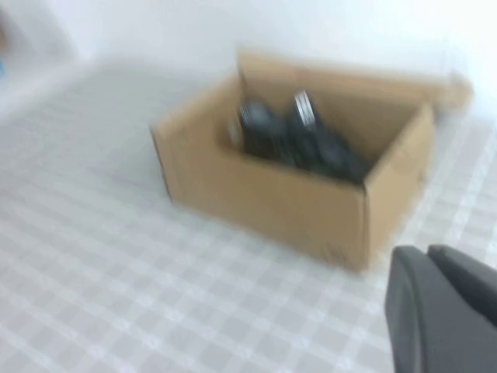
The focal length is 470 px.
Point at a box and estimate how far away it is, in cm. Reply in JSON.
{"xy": [337, 221], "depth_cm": 53.7}
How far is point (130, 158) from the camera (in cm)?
82.6
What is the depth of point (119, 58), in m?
1.229
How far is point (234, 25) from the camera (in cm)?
97.8
